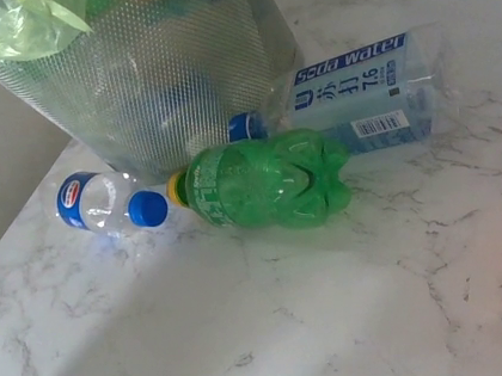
Looking at the gripper camera image, is the green bottle at (268, 183) narrower than 99 millimetres? Write 1 for yes and 0 for no. 1
To get to the loose pale green liner, must the green bottle at (268, 183) move right or left in the picture? left
which way does the green bottle at (268, 183) need to move to get to the blue-labelled bottle at (363, 93)? left or right? right
Within the camera frame, is the loose pale green liner situated up or down from the blue-labelled bottle at (363, 93)? up
In the wrist camera image, which vertical direction is the loose pale green liner from the green bottle at (268, 183)? Reply with down or up. up
